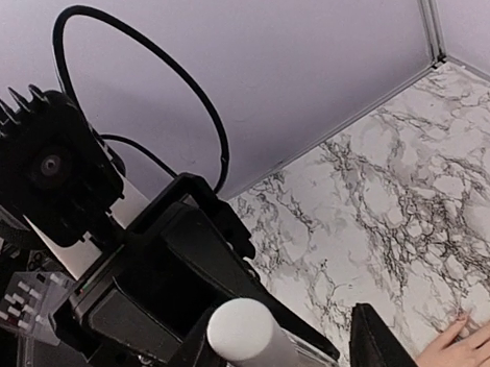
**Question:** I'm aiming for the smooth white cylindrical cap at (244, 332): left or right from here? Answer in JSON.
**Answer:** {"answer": "left"}

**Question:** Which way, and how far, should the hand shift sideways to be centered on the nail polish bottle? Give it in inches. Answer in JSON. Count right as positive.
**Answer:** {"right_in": -0.2}

